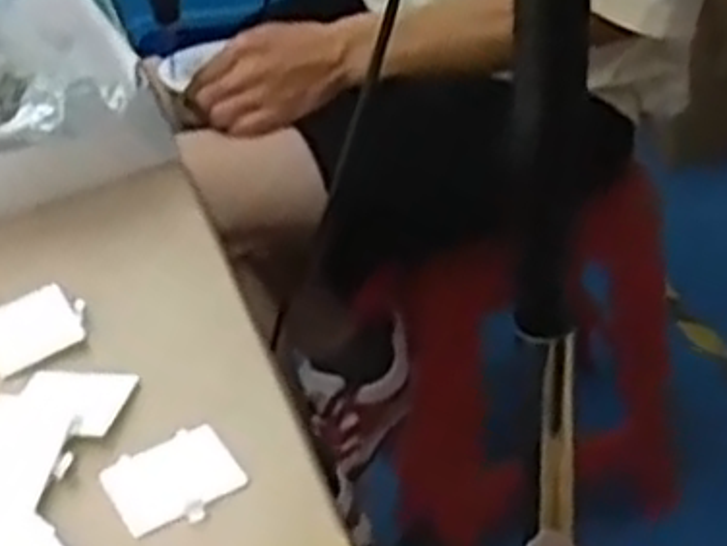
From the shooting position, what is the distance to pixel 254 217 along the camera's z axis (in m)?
1.053

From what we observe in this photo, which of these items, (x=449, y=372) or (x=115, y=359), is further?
(x=449, y=372)

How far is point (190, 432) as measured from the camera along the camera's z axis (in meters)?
0.586

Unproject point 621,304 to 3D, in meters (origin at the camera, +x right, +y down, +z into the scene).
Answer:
(0.297, 0.036, 1.352)

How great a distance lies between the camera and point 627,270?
133.8cm

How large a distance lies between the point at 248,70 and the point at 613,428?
61.7cm

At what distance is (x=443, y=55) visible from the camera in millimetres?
1021

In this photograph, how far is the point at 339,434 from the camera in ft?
4.615

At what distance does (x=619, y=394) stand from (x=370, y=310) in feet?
1.007

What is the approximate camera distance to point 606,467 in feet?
4.469

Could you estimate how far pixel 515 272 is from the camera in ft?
4.322

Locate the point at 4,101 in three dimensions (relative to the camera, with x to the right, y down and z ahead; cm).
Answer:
(-23.9, -11.3, 83.1)

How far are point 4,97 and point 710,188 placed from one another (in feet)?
3.889

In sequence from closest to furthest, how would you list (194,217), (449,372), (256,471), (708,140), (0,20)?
(256,471) → (194,217) → (0,20) → (449,372) → (708,140)

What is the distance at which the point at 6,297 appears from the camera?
0.688 meters

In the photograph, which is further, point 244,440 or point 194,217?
point 194,217

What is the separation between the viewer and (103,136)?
0.769m

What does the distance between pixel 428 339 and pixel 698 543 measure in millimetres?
404

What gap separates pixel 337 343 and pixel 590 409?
30.2cm

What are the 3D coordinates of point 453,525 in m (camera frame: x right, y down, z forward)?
(0.108, 0.304, 1.413)

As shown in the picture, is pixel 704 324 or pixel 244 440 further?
pixel 704 324

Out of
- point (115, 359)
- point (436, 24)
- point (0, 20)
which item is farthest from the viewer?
point (436, 24)

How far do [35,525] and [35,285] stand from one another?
19.0cm
